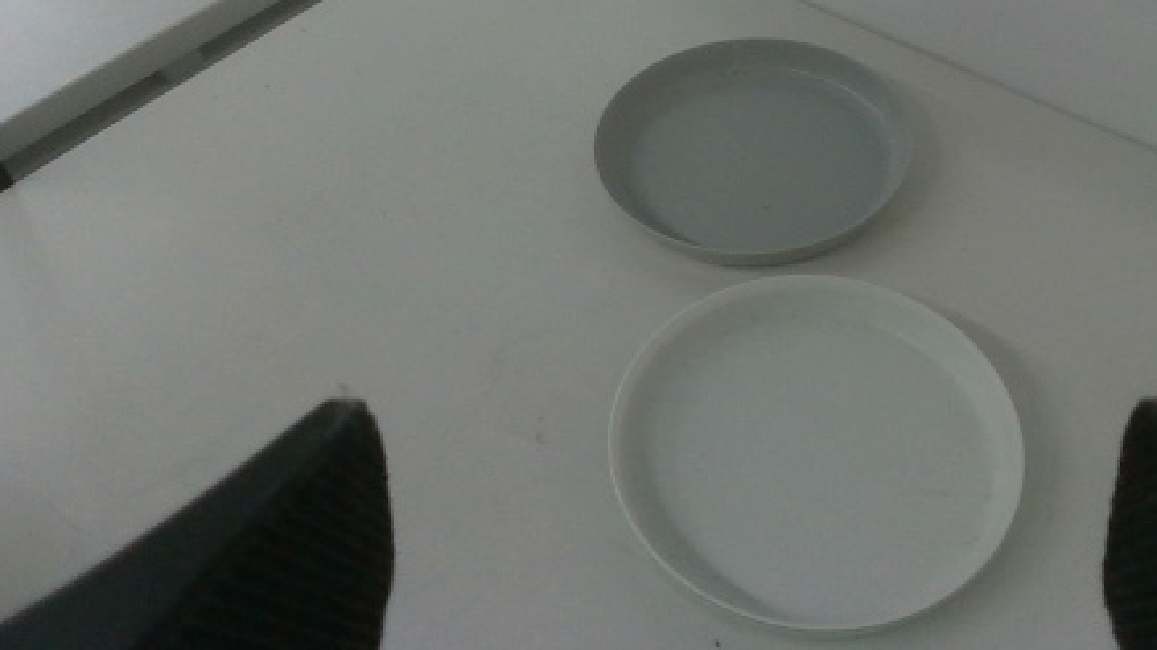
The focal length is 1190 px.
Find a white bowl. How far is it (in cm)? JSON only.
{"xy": [817, 453], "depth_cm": 55.4}
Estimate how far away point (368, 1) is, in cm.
85.0
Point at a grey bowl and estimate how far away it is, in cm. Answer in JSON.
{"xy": [754, 149], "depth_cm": 71.7}
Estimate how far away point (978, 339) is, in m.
0.61
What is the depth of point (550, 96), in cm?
76.4
